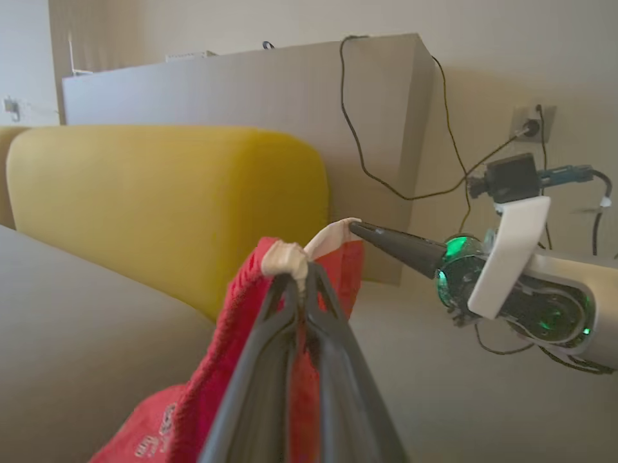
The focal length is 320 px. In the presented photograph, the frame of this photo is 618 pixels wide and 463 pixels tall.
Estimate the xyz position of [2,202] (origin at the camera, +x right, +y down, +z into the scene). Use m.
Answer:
(-1.175, -0.112, 1.131)

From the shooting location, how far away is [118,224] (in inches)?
29.07

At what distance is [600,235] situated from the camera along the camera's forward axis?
2.583ft

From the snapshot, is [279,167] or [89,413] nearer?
[89,413]

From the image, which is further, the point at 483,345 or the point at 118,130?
the point at 118,130

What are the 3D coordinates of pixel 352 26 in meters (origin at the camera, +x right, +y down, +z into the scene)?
(0.132, -0.628, 0.979)

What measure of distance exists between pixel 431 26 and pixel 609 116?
19.45 inches

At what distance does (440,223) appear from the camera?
954 millimetres

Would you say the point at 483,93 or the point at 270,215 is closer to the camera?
the point at 270,215

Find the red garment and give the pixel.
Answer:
(188, 399)

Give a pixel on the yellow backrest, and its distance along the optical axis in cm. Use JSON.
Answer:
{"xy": [164, 206], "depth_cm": 65.0}

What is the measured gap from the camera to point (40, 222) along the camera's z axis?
95.8cm

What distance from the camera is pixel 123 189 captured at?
28.00 inches

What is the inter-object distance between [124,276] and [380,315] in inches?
22.60

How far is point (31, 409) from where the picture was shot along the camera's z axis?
1.078 ft

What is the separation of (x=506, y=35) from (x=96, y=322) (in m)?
1.106

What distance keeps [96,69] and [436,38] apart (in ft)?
4.850

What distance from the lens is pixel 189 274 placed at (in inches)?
25.29

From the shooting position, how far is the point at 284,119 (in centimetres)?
82.8
